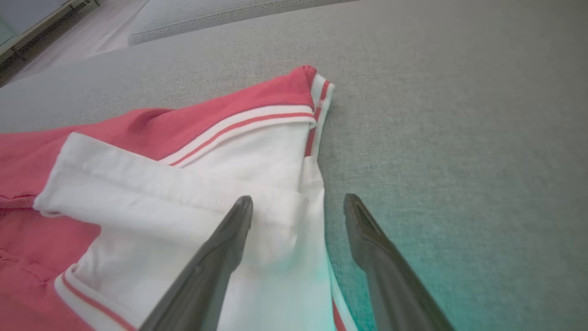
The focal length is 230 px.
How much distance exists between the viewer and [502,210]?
108mm

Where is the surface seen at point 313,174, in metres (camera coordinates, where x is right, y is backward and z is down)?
(0.010, -0.123, -0.005)

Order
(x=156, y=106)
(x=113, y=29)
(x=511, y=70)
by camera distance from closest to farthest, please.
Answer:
(x=511, y=70) → (x=156, y=106) → (x=113, y=29)

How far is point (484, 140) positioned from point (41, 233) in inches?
11.43

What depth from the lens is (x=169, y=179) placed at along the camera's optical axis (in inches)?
4.70

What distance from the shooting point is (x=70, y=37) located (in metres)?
1.76

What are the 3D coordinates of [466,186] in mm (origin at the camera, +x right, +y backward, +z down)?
(90, -117, 1)

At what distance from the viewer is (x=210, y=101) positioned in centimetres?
15.8

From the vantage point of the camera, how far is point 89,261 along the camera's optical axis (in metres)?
0.12

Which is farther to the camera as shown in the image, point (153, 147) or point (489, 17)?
point (489, 17)

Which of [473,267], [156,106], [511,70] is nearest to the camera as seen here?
[473,267]

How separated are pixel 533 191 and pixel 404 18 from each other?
0.665ft

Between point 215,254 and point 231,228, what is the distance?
0.042ft

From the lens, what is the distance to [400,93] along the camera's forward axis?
0.516ft

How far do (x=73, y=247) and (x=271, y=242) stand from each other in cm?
13.1

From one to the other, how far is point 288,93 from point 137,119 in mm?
105

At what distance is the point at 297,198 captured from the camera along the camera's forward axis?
0.11 meters

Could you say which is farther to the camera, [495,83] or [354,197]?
[495,83]

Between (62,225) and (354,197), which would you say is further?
(62,225)

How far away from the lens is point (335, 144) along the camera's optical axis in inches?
5.64

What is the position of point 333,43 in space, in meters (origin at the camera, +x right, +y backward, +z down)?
(0.036, -0.208, -0.130)

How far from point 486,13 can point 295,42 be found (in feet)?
0.61

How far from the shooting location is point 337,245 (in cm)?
11.4
